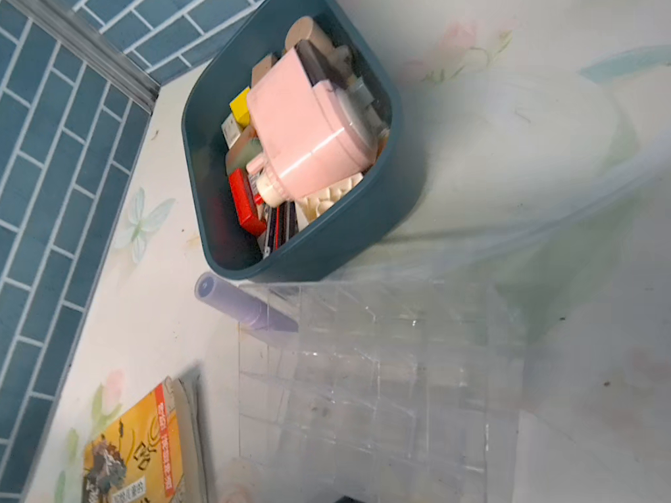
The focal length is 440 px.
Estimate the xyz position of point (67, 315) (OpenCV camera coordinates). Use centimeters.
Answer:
(-37.5, 8.4, 55.5)

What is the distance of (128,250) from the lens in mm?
510

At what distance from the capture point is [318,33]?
1.252ft

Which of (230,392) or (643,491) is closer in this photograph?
(643,491)

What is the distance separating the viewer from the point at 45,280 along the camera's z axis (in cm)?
53.4

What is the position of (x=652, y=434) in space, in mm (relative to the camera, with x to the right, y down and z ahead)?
(129, 73, 213)

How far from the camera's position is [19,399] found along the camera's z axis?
49.4 cm

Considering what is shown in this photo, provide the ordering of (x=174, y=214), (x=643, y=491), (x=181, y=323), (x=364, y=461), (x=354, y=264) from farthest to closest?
(x=174, y=214) > (x=181, y=323) > (x=354, y=264) > (x=364, y=461) > (x=643, y=491)

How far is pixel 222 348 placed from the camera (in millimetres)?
359

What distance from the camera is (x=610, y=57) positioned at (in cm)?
29.6

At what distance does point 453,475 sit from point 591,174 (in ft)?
0.54

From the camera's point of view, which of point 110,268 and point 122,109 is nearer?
point 110,268

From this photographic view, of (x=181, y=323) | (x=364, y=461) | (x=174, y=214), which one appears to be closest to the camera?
(x=364, y=461)

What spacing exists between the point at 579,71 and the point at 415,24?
0.14 meters

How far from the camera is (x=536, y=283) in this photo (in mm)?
261

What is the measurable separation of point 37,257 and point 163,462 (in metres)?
0.37

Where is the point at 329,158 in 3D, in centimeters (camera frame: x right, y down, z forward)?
(-0.7, -5.5, 29.9)

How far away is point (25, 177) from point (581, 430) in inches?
24.48

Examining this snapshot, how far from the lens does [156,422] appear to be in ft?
1.11

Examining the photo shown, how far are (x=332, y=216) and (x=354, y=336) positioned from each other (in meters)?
0.08

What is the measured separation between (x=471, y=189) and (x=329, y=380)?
0.14 meters

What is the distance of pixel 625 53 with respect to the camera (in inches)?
11.54

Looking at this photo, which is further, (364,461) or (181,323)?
(181,323)
